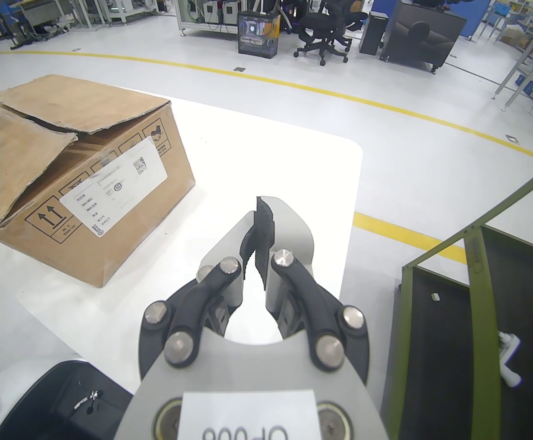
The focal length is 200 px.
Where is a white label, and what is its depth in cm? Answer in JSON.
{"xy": [104, 197], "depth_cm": 24.5}
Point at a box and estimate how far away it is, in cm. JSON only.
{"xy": [98, 150], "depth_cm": 21.9}
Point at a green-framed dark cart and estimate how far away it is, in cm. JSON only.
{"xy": [444, 387], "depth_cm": 59.6}
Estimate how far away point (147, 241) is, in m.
0.34
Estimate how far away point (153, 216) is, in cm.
33.4
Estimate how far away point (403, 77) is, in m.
2.32
